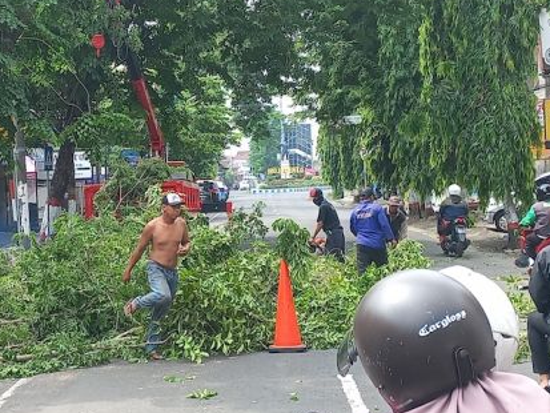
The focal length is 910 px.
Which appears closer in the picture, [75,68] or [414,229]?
[75,68]

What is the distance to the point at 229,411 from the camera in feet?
25.3

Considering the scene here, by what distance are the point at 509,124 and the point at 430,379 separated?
67.4 ft

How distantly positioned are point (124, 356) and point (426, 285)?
27.5ft

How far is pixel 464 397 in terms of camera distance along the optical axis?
1.99m

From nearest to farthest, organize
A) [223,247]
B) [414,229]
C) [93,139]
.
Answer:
1. [223,247]
2. [93,139]
3. [414,229]

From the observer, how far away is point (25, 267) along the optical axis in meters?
11.3

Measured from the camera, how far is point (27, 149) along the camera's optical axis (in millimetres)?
20597

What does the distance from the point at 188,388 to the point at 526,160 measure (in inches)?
604

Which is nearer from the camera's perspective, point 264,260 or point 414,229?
point 264,260

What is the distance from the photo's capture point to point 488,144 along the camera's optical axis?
21824 mm

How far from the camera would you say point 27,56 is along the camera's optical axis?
15537 mm

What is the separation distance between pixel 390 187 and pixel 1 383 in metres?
19.2

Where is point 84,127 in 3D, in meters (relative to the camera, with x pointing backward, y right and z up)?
(-18.20, -3.85, 1.60)

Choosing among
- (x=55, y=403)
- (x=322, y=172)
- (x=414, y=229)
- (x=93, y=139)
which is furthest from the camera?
(x=322, y=172)

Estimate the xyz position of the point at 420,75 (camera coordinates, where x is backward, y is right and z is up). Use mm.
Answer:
(-23310, 3642, 3306)

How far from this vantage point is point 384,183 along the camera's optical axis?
27585 mm

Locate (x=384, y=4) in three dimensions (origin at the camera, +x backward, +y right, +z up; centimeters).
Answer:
(-1963, 231, 430)

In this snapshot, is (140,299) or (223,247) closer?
(140,299)

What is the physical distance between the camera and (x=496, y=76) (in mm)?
21816

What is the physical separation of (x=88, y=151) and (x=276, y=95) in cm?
913

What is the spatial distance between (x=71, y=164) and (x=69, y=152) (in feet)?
1.26

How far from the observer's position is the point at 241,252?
1218cm
